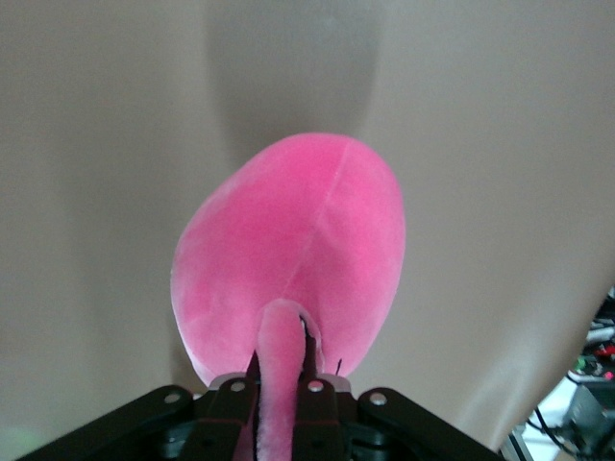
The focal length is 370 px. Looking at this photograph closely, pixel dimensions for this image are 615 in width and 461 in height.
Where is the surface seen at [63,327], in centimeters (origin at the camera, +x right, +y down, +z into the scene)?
(-33.4, 12.7, 50.1)

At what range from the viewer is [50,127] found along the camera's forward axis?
374mm

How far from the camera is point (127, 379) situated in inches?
21.51

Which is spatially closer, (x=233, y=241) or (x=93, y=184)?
(x=233, y=241)

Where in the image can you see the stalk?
(279, 356)

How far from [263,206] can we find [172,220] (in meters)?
0.267

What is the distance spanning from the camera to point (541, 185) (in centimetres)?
38.8

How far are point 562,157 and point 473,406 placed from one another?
0.380 m

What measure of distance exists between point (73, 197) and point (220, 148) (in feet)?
0.591

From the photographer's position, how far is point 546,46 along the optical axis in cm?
32.7

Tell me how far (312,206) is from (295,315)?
0.058 meters

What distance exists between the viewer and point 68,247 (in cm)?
44.0

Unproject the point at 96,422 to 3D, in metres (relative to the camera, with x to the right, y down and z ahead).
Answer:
(-0.058, 0.051, 0.101)

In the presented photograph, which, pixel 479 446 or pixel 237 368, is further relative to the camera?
pixel 237 368

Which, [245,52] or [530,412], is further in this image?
[530,412]

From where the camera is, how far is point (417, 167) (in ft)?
1.255

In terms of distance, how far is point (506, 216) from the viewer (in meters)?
0.405

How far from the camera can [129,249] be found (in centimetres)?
43.9
